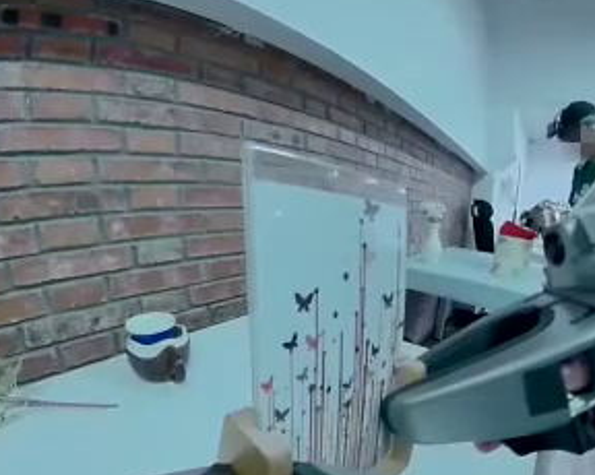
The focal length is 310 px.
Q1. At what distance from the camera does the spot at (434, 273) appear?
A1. I'd say 133.3 cm.

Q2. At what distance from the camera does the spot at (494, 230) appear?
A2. I'd say 251.9 cm.

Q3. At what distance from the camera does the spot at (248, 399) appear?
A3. I'd say 37.1 cm.

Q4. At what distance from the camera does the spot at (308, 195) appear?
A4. I'd say 11.1 cm.

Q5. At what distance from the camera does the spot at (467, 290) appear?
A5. I'd say 123.9 cm.

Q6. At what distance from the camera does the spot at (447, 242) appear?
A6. I'd say 226.2 cm.

